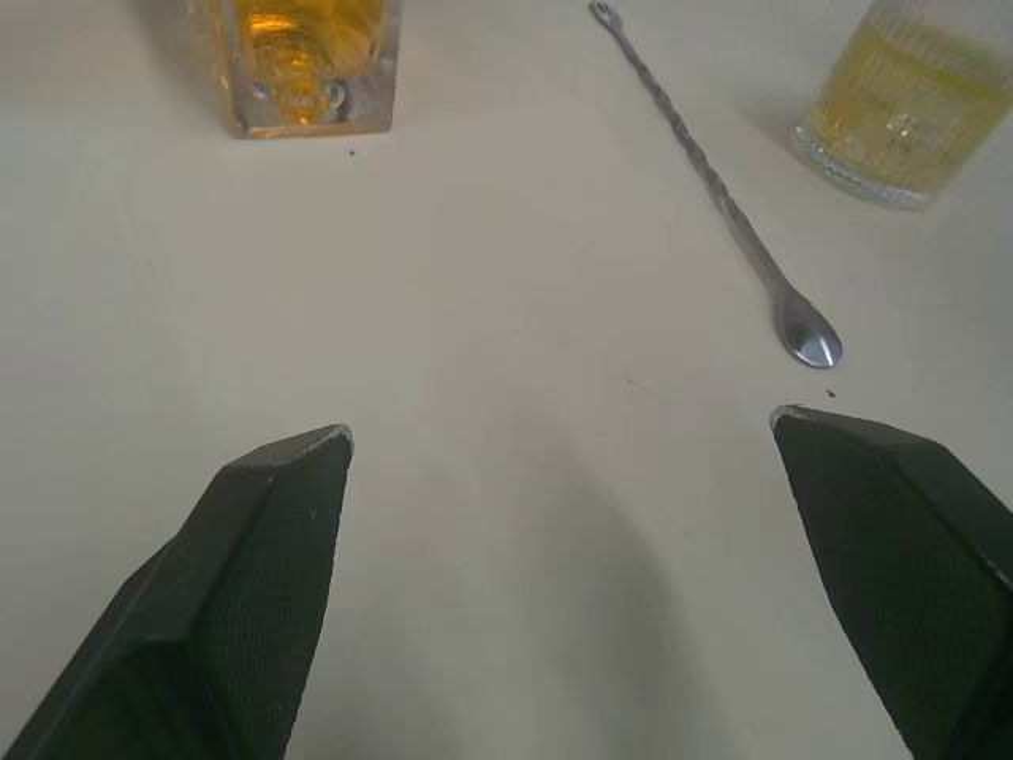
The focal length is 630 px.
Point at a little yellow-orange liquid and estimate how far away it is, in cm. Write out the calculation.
Position in the image: (915, 95)
Opposite edges: (839, 60), (979, 144)
Size in pixels = √((979 − 839)² + (144 − 60)²) = 163 px
True size ≈ 6.3 cm
Distance = focal length × true size / size in pixels = 630 × 6.3 / 163 = 24.3 cm
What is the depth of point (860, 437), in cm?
7.9
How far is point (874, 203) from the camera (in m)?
0.240
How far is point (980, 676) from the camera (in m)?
0.060
